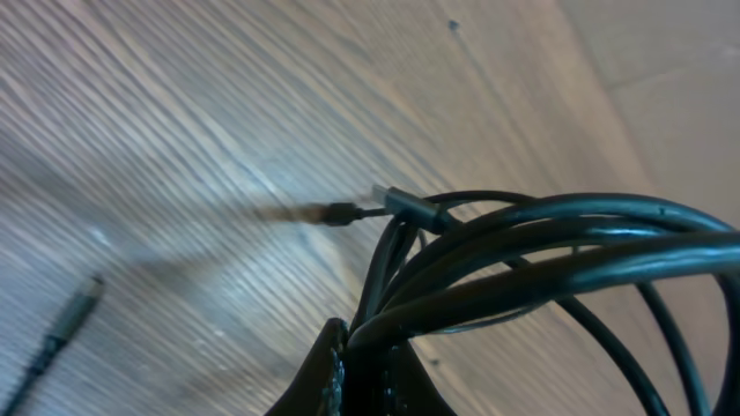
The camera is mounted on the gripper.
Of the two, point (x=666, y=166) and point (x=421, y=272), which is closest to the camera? point (x=421, y=272)
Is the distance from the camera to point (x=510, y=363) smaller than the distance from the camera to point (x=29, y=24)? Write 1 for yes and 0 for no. 0
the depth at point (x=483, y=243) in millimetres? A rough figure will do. 89mm
